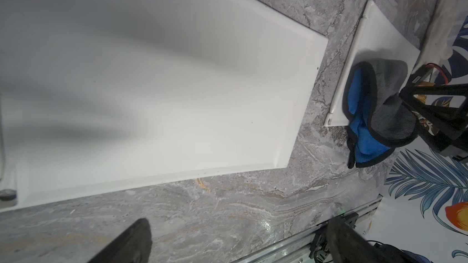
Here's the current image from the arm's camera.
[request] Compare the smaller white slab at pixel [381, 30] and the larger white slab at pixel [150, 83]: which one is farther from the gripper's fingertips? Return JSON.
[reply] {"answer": "smaller white slab"}
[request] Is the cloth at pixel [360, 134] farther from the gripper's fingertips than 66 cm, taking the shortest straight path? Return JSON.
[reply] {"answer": false}
